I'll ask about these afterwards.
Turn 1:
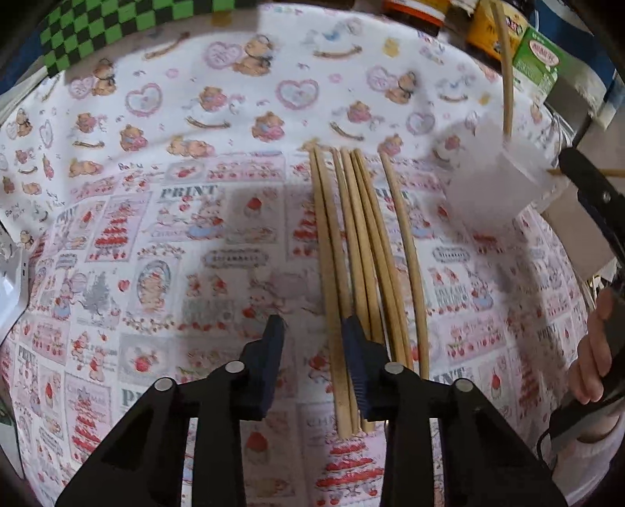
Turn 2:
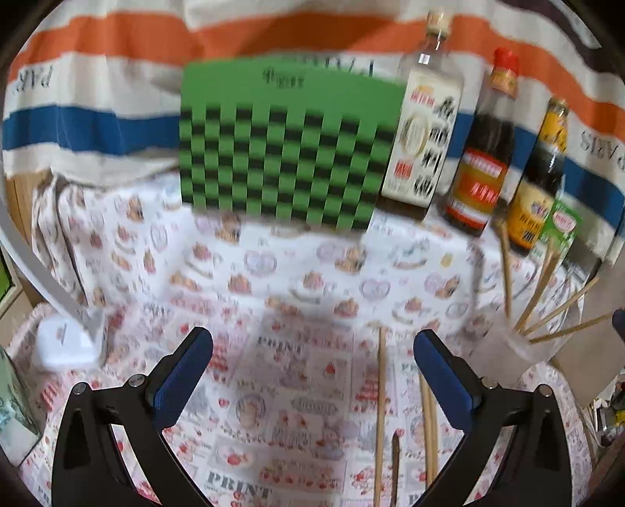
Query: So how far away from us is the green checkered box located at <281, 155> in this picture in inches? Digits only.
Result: 6.7
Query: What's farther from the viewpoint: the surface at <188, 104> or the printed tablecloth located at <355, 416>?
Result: printed tablecloth located at <355, 416>
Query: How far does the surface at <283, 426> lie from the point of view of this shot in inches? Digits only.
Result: 7.0
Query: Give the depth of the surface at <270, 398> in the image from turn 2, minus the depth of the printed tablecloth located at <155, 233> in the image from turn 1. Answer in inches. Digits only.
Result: 1.8
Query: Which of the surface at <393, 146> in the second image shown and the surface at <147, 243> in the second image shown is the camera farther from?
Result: surface at <147, 243> in the second image shown
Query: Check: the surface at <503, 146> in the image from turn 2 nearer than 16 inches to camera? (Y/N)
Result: Y.
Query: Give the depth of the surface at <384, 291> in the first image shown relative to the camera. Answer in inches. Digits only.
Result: 6.1
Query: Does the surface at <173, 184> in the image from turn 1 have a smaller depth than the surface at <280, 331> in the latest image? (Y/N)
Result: Y.
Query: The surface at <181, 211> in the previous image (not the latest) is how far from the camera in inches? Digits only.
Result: 6.7
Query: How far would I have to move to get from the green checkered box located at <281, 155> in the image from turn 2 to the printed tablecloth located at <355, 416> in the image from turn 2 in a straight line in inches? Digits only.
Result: 9.6
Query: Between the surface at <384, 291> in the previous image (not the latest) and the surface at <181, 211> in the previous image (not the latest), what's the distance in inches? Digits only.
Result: 6.5
